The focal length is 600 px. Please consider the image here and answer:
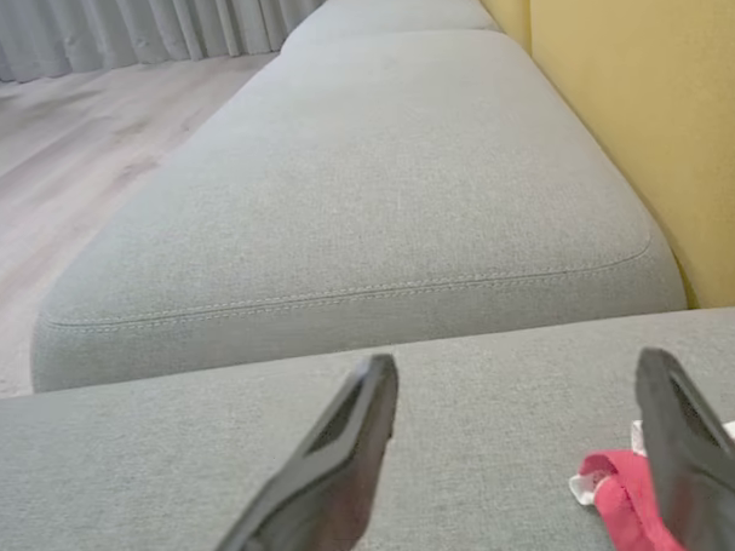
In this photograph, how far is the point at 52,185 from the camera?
194.6cm

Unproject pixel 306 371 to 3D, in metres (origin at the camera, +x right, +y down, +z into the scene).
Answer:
(-0.033, 0.054, 0.351)

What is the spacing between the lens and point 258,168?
2.139 feet

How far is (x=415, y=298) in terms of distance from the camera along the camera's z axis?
0.471 m

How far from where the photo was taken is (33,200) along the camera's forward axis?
187.1cm

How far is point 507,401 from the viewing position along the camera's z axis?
28.2 centimetres

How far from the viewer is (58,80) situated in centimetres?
347.2

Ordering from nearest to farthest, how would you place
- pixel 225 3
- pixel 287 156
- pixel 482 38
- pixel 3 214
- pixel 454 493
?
pixel 454 493
pixel 287 156
pixel 482 38
pixel 3 214
pixel 225 3

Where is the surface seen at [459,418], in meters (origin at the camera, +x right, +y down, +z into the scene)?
(0.042, 0.067, 0.276)

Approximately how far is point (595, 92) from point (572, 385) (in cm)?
60.6

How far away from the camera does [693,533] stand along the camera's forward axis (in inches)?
2.81

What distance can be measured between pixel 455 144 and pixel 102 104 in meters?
2.552

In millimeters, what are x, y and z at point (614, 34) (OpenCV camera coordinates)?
(287, -286, 677)

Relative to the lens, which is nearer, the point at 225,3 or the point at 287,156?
the point at 287,156

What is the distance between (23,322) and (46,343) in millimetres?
823

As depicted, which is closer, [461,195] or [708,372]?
[708,372]

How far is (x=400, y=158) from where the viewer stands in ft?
2.053

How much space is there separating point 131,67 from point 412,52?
2.881 m

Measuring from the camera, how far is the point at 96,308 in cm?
52.1

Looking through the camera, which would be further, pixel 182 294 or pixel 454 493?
pixel 182 294

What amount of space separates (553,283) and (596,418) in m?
0.214

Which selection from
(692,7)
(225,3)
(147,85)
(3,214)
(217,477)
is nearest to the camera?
(217,477)

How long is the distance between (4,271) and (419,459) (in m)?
1.452
